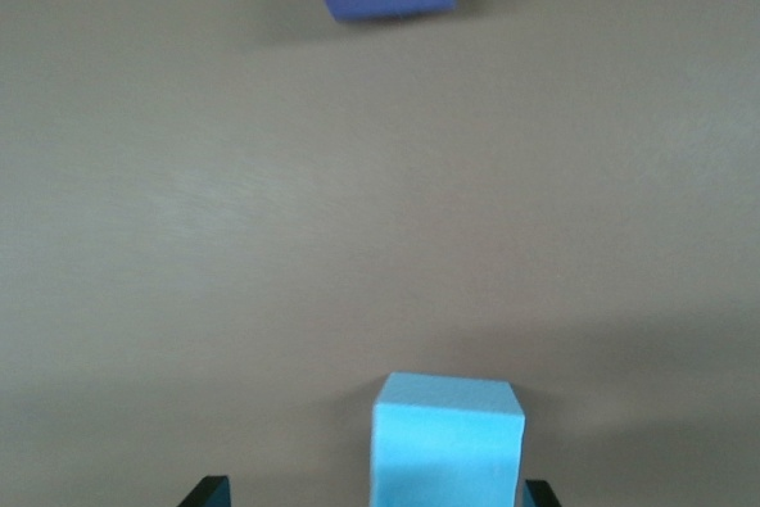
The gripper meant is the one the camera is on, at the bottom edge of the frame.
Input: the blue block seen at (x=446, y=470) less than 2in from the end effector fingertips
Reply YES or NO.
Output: YES.
